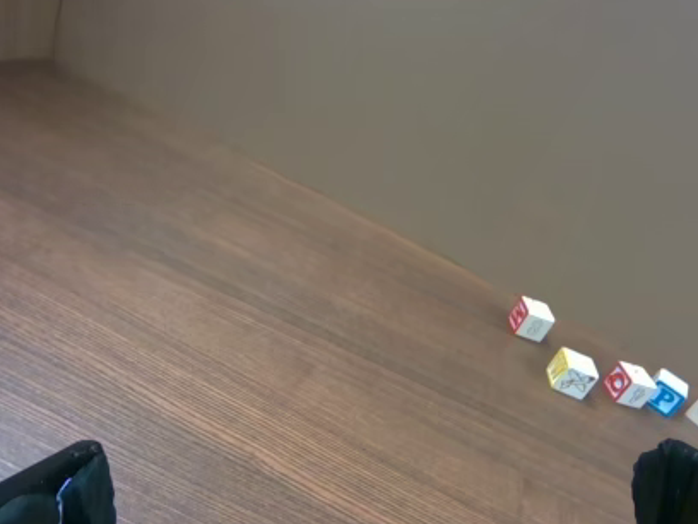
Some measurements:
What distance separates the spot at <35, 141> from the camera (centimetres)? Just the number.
50.1
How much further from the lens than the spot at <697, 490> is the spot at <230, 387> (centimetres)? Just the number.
26.2
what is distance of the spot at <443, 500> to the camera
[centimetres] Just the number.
32.6
